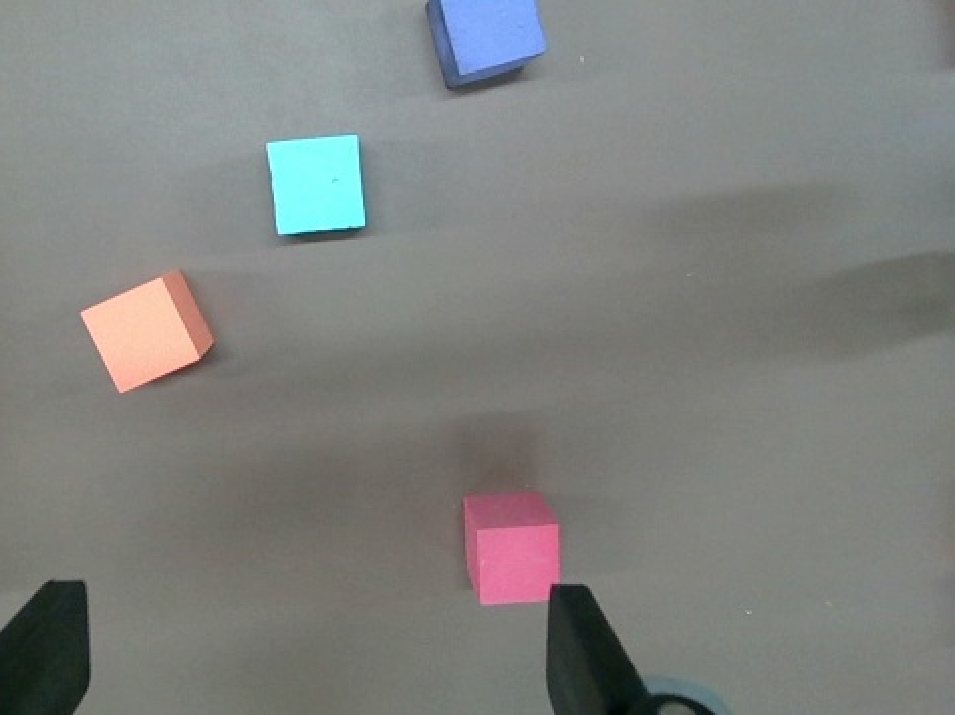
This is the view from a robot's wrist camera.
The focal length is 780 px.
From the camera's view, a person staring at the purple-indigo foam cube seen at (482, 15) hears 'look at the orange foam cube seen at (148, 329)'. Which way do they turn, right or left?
Left.
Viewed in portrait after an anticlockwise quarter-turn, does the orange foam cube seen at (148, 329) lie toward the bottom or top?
Bottom.
